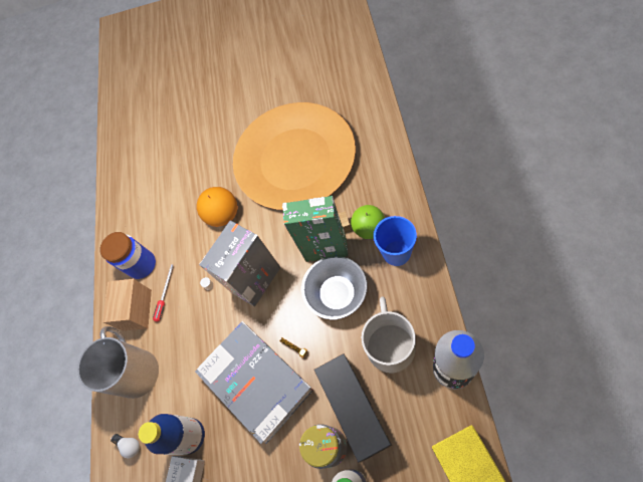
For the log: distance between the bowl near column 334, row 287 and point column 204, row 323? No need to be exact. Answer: 26 centimetres
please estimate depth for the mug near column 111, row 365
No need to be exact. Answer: 94 centimetres
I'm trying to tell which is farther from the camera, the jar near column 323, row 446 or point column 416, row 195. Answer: point column 416, row 195
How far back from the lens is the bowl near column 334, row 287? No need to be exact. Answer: 95 centimetres
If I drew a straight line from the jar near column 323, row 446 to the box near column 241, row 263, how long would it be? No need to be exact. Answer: 32 centimetres
